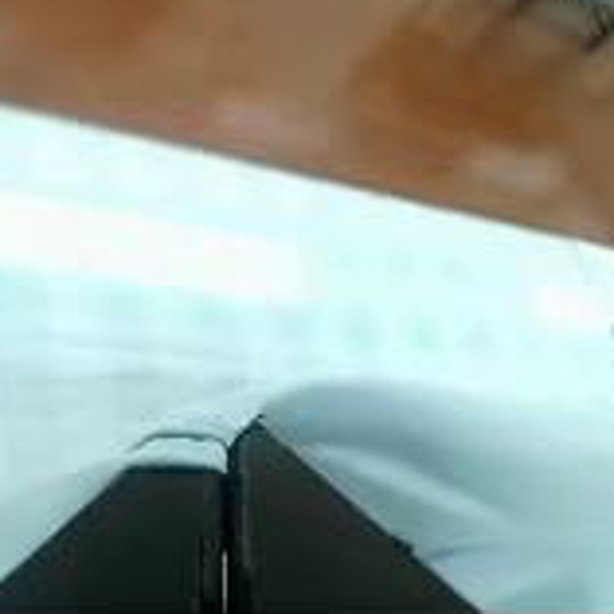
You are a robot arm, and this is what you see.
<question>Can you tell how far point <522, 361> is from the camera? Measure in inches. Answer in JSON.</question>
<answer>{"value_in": 36.0}</answer>
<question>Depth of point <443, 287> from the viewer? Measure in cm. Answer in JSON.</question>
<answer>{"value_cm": 89.8}</answer>
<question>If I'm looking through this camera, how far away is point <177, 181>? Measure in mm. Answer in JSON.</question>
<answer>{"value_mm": 743}</answer>
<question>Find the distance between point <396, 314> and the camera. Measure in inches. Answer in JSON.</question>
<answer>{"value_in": 32.8}</answer>
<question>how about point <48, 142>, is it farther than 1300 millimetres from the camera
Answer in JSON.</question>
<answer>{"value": false}</answer>
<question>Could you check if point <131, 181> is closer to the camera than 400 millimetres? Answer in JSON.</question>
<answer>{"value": false}</answer>
